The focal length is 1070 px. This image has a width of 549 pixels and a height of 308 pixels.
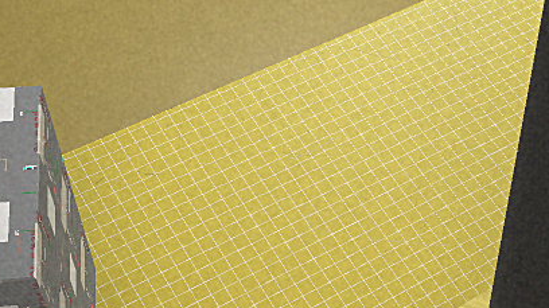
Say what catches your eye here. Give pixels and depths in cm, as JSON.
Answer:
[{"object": "box", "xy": [22, 242], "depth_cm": 42.7}]

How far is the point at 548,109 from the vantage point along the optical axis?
317 millimetres

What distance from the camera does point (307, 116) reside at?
66.8 cm

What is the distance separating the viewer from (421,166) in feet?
2.124

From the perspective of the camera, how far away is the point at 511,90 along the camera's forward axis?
0.680m

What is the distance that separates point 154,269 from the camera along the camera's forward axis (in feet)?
1.995

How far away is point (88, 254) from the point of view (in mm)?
581

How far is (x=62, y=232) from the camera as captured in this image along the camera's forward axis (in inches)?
19.56
